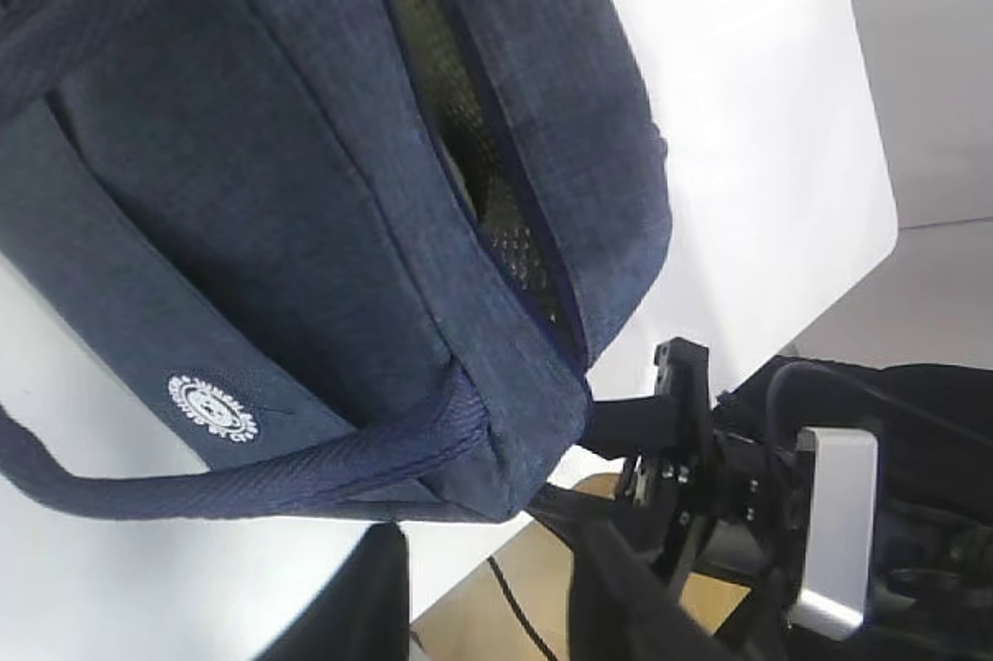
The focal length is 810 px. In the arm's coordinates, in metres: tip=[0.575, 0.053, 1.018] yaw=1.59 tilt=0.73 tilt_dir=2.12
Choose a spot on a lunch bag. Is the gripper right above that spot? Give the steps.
Lunch bag: pixel (354, 234)
Going straight down, the gripper lands at: (93, 444)
Gap right in the image: about 0.005 m
Gap up in the image: about 0.062 m
Image right, in the arm's axes = (cos(yaw), sin(yaw)) = (cos(1.59), sin(1.59)) = (-0.019, 1.000)
Image up, in the arm's axes = (-sin(yaw), cos(yaw)) = (-1.000, -0.019)
Move = gap right * image right + gap up * image up = 0.005 * (-0.019, 1.000) + 0.062 * (-1.000, -0.019) = (-0.062, 0.004) m
Target = tip + move = (0.575, 0.053) + (-0.062, 0.004) = (0.513, 0.057) m
Length of the move = sqrt((-0.062)^2 + 0.004^2) = 0.062 m
Lined up (within 0.02 m)? 0.062 >= 0.02, so no
